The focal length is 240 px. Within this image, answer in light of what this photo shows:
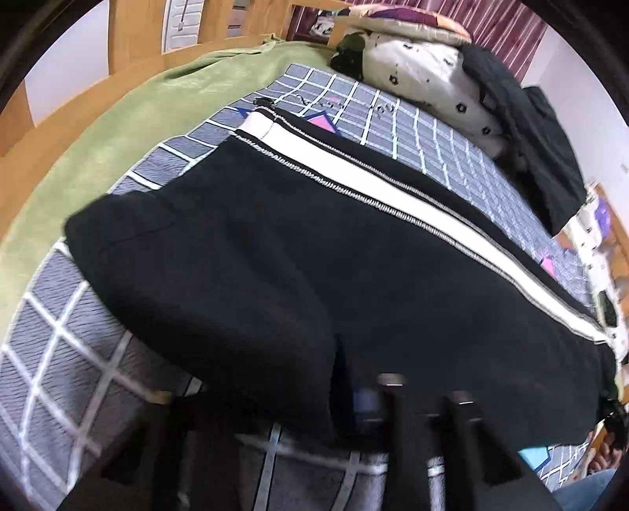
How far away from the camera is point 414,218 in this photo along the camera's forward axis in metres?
0.18

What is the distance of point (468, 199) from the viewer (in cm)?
26.1

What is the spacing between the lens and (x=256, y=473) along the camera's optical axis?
8.0 centimetres

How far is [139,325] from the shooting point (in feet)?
0.28

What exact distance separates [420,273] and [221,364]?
134mm

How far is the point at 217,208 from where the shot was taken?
13.3 centimetres

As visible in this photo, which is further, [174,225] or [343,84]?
[343,84]

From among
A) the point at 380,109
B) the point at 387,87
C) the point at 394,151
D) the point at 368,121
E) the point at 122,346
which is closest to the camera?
the point at 122,346

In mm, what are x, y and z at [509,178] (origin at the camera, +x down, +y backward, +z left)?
(-225, -399, -474)

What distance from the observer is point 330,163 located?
0.17 meters

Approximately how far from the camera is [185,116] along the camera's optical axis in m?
0.20

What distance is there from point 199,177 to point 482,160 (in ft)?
1.71

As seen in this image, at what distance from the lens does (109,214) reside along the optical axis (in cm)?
10.1

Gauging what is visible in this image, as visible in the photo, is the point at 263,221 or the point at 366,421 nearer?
the point at 366,421

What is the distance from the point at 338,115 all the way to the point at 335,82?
0.430 feet

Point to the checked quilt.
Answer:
[59,346]

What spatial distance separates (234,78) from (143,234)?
0.35 m

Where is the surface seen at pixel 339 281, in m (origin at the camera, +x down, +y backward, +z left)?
(0.005, -0.137, -0.016)
